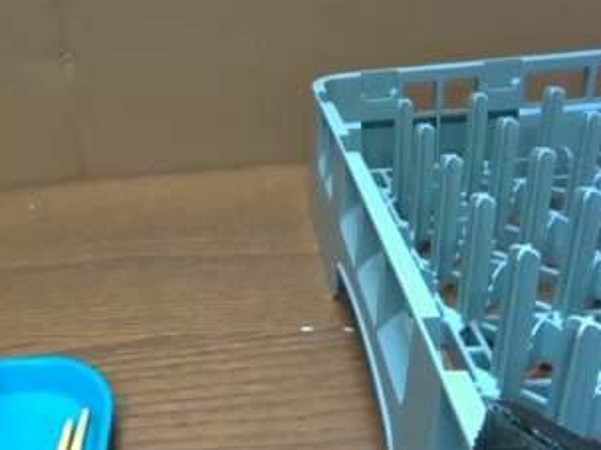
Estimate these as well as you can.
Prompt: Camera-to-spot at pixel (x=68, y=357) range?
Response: About 15.3 inches.

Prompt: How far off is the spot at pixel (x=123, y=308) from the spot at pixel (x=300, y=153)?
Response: My estimate is 10.6 inches.

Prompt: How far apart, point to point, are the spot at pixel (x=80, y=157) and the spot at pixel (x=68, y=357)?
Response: That's roughly 10.8 inches.

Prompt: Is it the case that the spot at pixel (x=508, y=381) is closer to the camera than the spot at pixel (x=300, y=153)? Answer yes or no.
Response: yes

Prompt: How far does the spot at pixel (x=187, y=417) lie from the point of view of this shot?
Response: The camera is 13.8 inches from the spot at pixel (x=187, y=417).

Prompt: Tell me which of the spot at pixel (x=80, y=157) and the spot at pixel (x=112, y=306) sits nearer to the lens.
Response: Going with the spot at pixel (x=112, y=306).

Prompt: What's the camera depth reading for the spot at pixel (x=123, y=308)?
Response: Its depth is about 17.2 inches.

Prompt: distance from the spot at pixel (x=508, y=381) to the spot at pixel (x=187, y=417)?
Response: 6.4 inches

